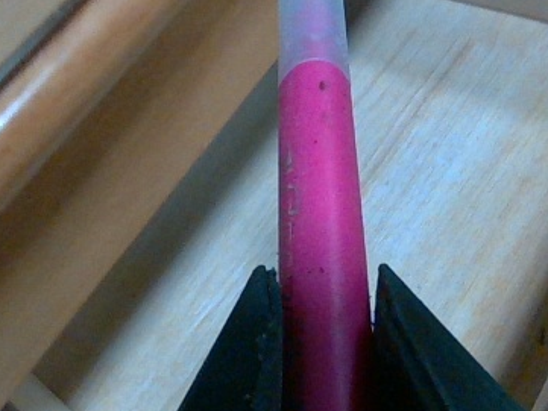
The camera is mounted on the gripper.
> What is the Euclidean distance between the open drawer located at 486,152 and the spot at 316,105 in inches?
~9.7 in
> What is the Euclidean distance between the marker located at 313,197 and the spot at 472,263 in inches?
~8.8 in
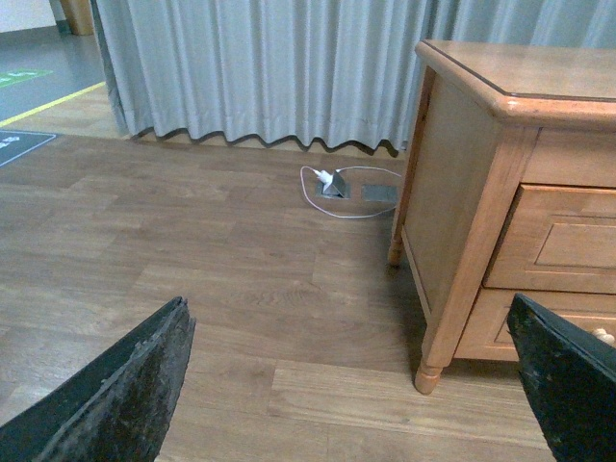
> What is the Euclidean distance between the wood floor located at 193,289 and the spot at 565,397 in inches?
~35.0 in
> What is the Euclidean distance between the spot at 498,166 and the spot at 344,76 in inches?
~46.2 in
